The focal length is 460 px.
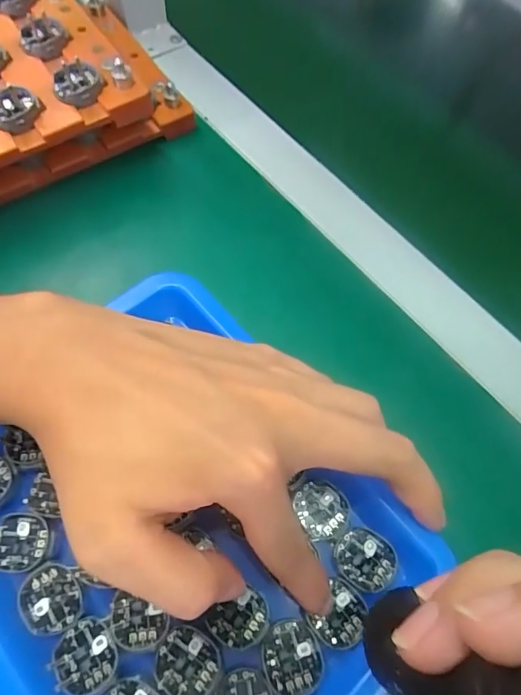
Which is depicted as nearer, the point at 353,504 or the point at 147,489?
the point at 147,489

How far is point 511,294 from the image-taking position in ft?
3.793

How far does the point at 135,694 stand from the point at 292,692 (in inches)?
2.52

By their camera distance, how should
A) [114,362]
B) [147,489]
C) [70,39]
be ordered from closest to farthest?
1. [147,489]
2. [114,362]
3. [70,39]

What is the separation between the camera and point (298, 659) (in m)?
0.196

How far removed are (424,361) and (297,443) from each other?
13.0 cm

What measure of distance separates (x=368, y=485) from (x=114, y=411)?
125 millimetres

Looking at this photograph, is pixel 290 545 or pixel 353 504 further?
pixel 353 504

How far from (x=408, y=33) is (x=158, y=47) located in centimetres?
105.0

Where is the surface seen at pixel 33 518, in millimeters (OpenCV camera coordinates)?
(-105, 79, 215)

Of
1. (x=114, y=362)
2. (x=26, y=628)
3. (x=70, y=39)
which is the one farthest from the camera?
(x=70, y=39)

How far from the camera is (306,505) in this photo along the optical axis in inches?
8.70

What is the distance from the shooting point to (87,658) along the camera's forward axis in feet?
0.635

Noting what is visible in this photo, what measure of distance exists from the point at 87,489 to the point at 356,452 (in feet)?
0.310

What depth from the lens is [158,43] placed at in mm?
383

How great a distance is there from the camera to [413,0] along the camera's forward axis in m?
1.048

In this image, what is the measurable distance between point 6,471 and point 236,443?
0.454ft

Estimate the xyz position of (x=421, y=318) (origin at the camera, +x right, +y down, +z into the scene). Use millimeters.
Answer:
(105, -19, 302)

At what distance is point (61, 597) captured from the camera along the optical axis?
0.202 m

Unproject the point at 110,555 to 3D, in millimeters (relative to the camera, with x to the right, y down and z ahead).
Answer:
(-47, 65, 144)

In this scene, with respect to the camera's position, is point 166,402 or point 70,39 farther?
point 70,39

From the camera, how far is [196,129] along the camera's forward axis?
33.2 cm

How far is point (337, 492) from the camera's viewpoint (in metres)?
0.221
